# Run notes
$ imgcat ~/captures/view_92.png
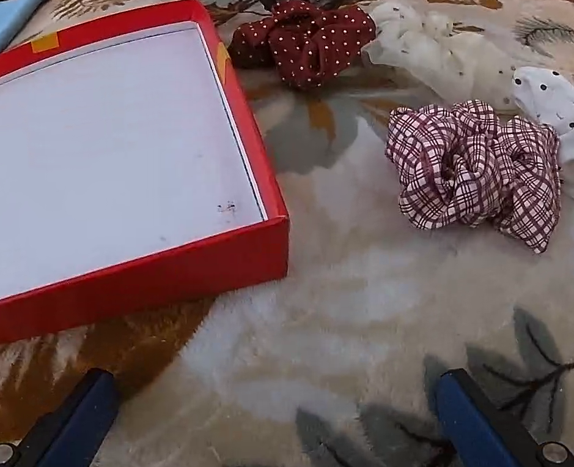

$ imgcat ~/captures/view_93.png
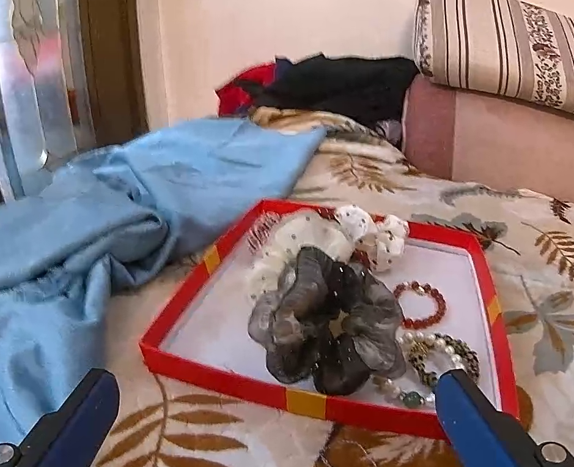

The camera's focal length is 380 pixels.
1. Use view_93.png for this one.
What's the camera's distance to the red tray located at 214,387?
Depth: 0.238 m.
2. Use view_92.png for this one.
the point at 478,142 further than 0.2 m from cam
no
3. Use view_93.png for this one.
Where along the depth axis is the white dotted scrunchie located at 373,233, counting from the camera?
0.360 m.
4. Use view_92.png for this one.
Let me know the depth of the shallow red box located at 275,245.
Maybe 0.112 m.
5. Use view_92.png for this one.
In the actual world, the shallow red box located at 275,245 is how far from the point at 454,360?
0.069 m or so.
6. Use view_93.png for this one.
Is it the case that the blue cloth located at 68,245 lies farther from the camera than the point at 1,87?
no
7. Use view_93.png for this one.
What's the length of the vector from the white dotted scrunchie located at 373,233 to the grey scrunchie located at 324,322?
approx 0.154 m
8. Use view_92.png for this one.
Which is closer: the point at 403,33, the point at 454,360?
The point at 454,360, I think.
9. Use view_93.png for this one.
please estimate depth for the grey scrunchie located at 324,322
0.230 m or so.
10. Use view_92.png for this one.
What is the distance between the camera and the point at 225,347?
It's 0.113 m away.
